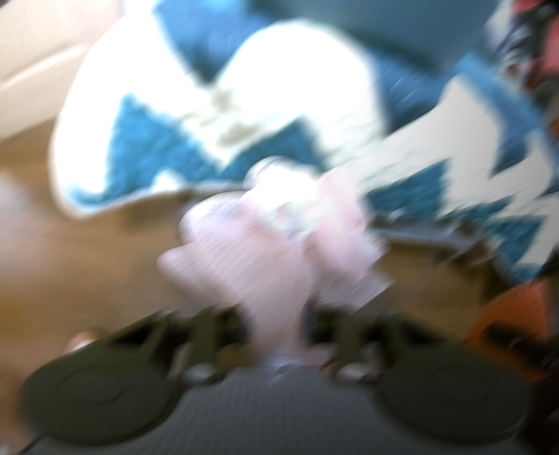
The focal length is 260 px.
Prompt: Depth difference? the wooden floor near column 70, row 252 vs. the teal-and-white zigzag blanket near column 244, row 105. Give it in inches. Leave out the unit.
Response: 9.7

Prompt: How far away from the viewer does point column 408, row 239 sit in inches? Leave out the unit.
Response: 16.5

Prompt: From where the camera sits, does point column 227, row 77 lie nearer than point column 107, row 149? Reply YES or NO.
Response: YES

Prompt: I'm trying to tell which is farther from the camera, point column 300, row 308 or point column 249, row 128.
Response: point column 249, row 128

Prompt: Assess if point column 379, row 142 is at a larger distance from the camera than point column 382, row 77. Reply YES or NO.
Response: YES

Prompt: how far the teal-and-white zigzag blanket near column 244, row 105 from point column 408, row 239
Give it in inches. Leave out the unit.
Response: 14.4

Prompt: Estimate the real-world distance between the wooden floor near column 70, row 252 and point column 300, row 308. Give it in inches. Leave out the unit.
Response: 21.3

